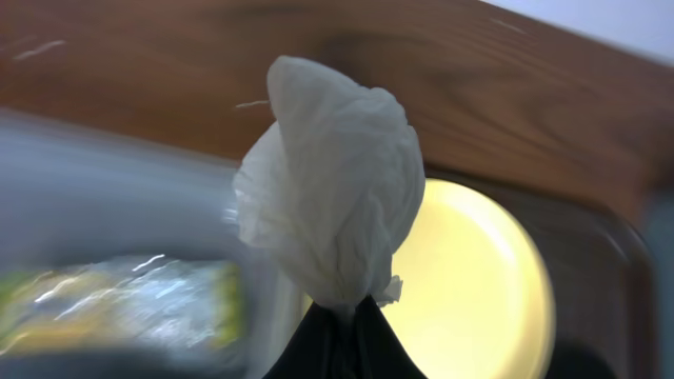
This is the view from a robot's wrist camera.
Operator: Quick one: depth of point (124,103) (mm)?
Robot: 256 millimetres.
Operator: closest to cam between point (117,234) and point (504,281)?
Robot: Looks like point (117,234).
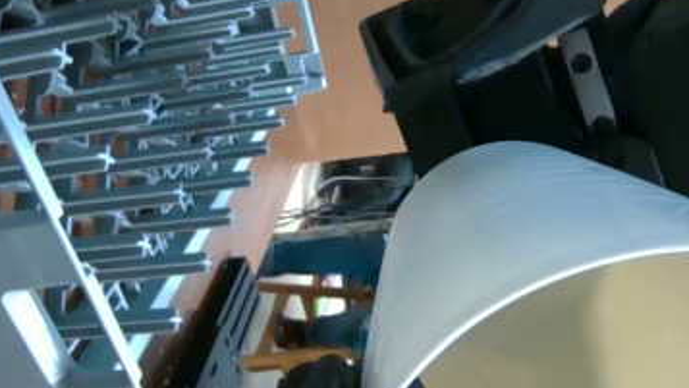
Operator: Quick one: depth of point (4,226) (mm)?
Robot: 266 millimetres.
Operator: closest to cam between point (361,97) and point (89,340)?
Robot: Looks like point (89,340).
